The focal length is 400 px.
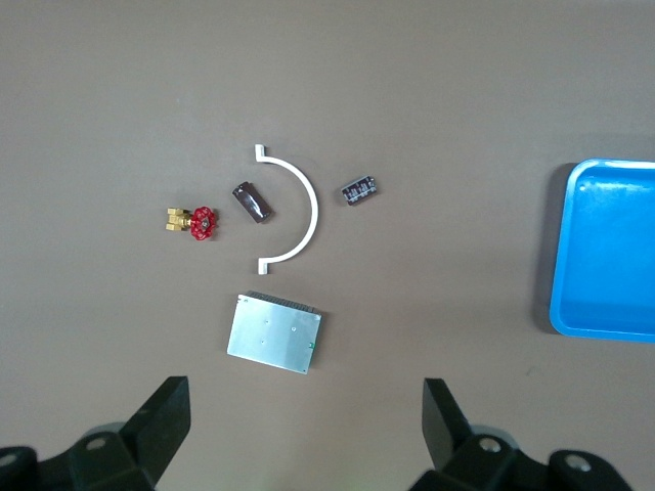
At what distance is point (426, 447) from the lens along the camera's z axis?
0.66 m

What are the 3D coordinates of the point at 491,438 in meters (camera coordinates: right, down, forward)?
(0.045, 0.052, 0.109)

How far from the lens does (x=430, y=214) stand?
61.2 centimetres

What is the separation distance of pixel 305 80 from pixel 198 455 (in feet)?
2.13

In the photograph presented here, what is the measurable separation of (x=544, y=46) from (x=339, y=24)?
30.3cm

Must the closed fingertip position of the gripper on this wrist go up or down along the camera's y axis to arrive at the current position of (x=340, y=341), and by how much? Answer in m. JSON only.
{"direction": "down", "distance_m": 0.086}

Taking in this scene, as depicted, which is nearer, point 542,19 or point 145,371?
point 542,19

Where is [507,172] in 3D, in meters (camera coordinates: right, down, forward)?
(0.267, -0.117, 0.598)

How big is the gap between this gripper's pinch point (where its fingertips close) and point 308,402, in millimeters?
531

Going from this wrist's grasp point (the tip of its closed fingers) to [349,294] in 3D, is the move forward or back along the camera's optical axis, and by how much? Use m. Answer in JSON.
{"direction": "forward", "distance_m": 0.469}

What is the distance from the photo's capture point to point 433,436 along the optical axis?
13.7 cm

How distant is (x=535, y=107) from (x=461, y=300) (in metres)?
0.31

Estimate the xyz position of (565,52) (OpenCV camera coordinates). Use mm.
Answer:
(343, -288, 574)

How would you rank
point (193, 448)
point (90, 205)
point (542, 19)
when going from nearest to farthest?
1. point (542, 19)
2. point (90, 205)
3. point (193, 448)

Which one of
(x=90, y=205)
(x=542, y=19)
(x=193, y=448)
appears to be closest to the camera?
(x=542, y=19)

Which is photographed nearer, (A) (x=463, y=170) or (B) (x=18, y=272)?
(A) (x=463, y=170)

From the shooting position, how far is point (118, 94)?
61.5 cm

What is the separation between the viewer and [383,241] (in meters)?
0.62

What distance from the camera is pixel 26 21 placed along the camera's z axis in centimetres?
61.0

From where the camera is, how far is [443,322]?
2.068ft

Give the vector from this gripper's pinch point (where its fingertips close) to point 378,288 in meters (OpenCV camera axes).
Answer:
(0.085, 0.000, 0.465)

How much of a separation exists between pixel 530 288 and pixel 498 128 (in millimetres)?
252

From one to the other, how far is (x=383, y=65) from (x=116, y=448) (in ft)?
1.98

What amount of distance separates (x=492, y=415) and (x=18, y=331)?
0.81 m

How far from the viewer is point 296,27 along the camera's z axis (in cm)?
59.0

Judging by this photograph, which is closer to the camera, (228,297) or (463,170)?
(463,170)

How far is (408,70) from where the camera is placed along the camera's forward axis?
589 millimetres
